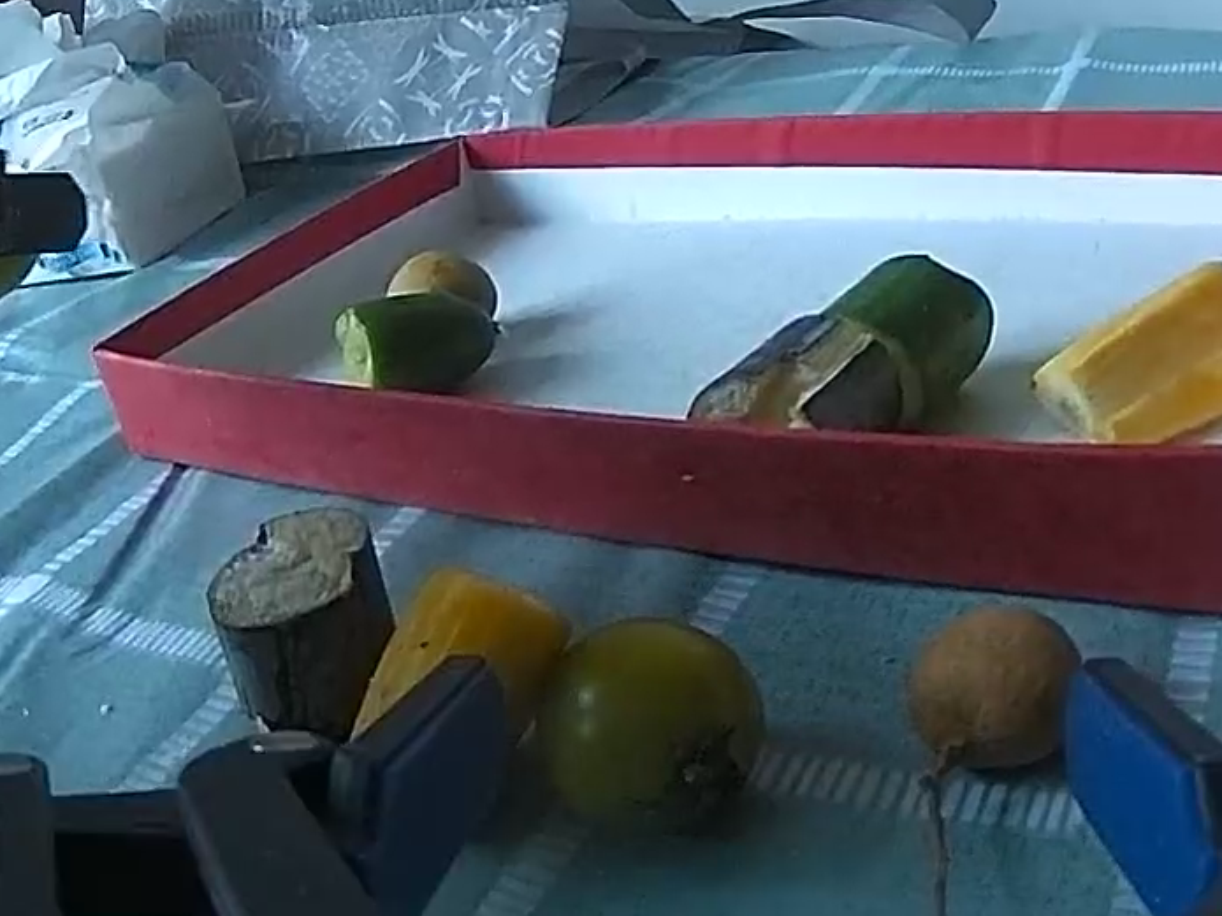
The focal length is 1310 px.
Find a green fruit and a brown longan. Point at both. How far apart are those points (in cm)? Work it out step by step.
Green fruit: pixel (651, 726), depth ≈ 18.5 cm
Brown longan: pixel (994, 686), depth ≈ 19.3 cm
Gap across the image ≈ 5.1 cm
Depth gap = 19.3 - 18.5 = 0.8 cm
Distance = sqrt(gap across the image^2 + depth gap^2) = sqrt(5.1^2 + 0.8^2) = 5.2 cm
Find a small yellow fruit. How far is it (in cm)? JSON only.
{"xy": [445, 278], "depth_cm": 36.1}
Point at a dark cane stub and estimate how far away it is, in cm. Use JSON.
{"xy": [305, 625], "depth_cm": 21.9}
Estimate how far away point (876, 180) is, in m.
0.42
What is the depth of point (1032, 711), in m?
0.19
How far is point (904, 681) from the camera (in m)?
0.22
